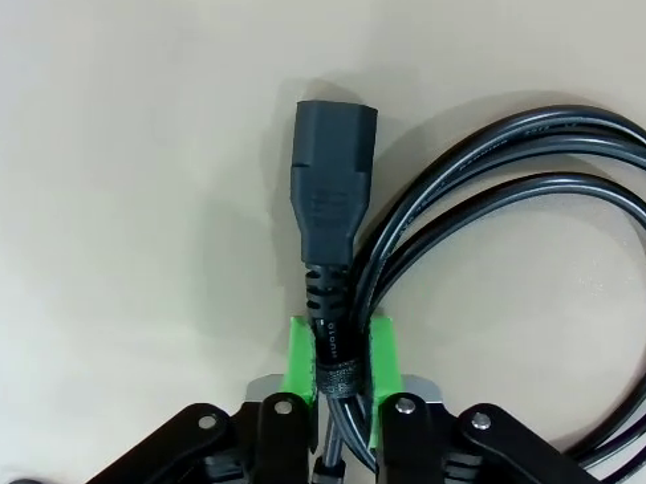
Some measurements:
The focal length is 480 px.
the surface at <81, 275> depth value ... 16.2 centimetres
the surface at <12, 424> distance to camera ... 19.3 centimetres
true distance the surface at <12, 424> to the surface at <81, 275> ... 10.9 centimetres
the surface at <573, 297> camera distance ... 15.2 centimetres
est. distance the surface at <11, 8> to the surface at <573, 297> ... 22.7 centimetres
